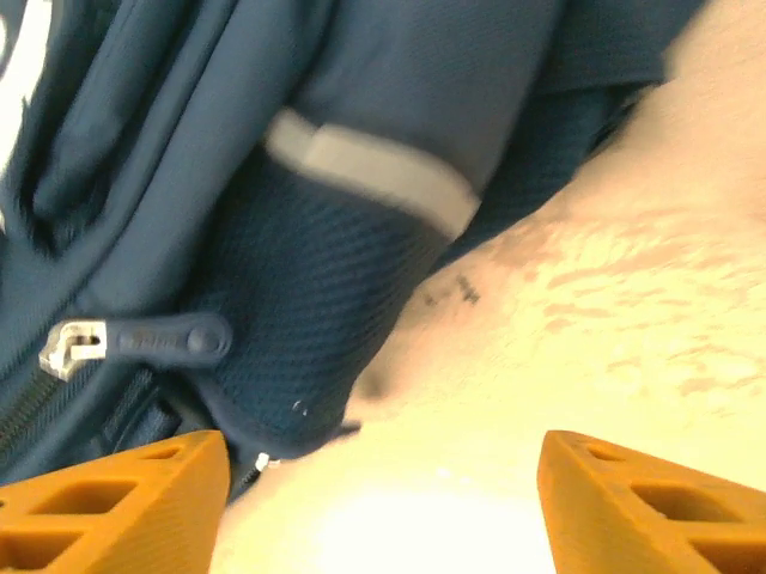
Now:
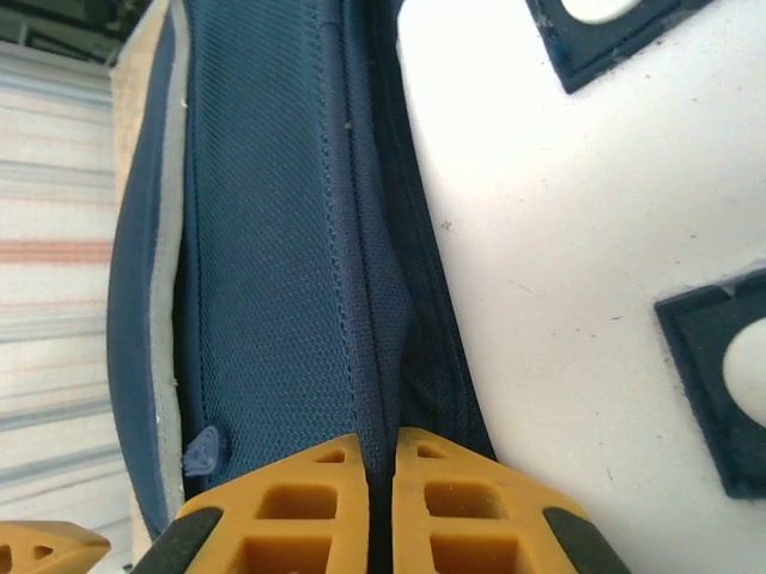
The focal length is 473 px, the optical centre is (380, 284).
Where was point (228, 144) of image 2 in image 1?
out of view
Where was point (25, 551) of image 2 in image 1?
out of view
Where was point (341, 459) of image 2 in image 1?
on the gripper
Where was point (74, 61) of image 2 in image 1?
out of view
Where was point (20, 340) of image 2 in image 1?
out of view
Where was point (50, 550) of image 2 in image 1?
out of view
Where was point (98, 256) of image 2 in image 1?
out of view
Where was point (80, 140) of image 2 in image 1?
out of view
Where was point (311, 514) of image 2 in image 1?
on the gripper
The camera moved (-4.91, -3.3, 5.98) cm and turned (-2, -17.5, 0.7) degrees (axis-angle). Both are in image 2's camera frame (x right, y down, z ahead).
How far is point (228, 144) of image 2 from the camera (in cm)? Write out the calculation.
In image 1: out of view, so can't triangulate
Depth by eye: about 14.3 cm
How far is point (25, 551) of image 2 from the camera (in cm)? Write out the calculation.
In image 1: out of view, so can't triangulate
Depth by eye: about 16.7 cm
